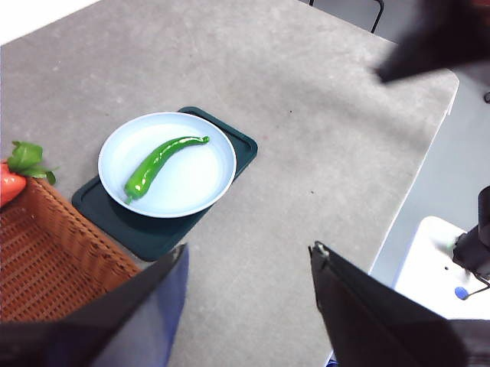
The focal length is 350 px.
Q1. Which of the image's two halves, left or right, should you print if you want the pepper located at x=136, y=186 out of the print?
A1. right

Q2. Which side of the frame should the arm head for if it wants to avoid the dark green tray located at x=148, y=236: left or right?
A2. right

